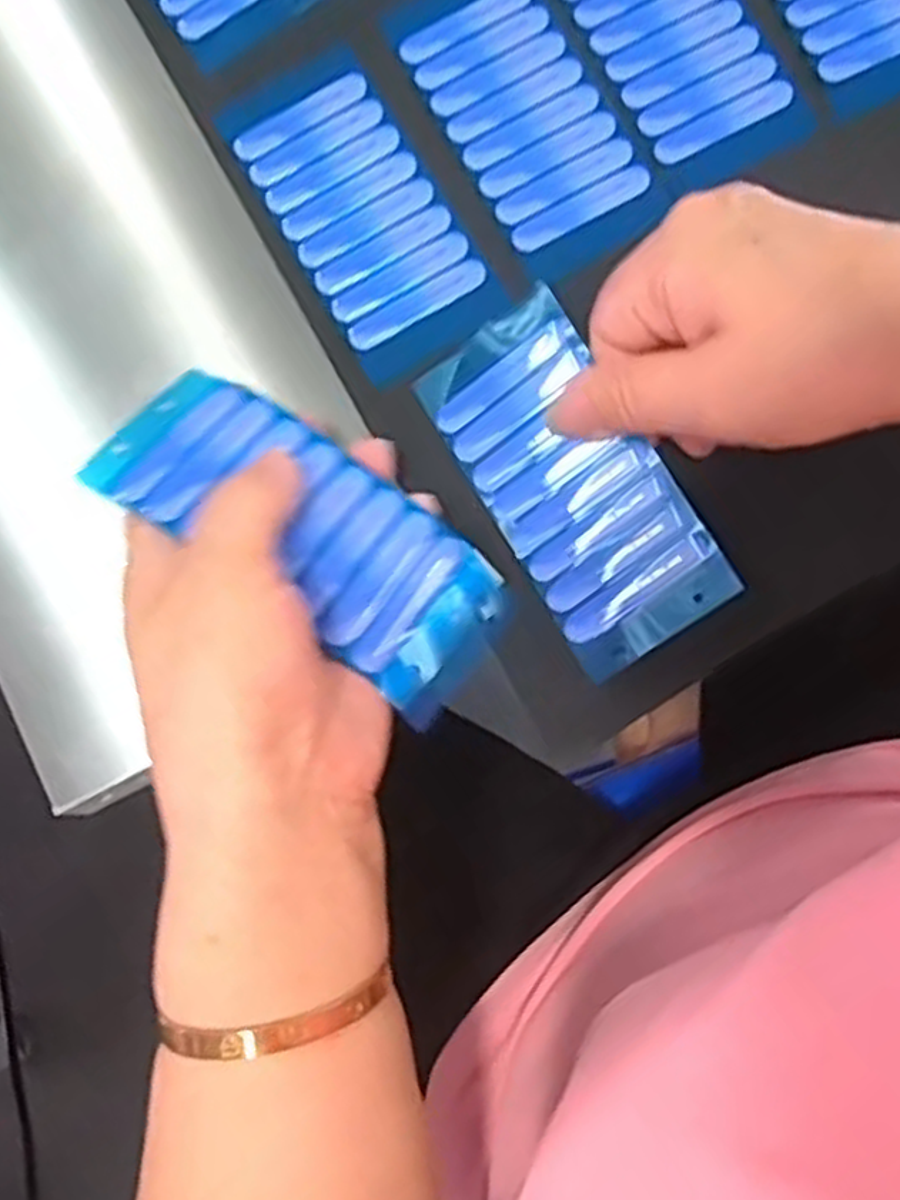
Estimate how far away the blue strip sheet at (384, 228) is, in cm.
33.9
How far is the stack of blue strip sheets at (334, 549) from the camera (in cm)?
29.1
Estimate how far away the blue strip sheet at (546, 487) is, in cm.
31.4
